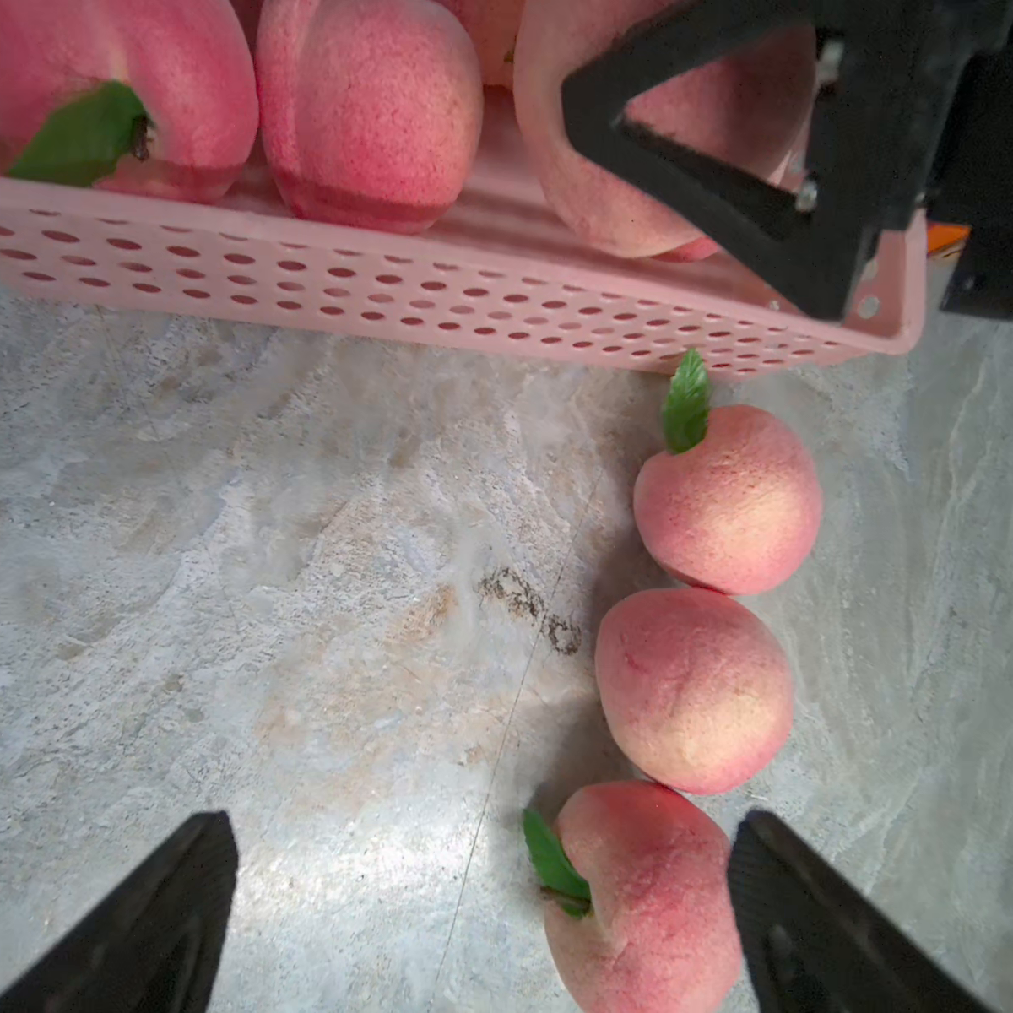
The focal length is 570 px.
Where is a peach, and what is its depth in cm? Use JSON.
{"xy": [365, 68], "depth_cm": 16.6}
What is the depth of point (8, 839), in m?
0.19
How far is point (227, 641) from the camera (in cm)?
21.0
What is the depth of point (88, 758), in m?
0.19
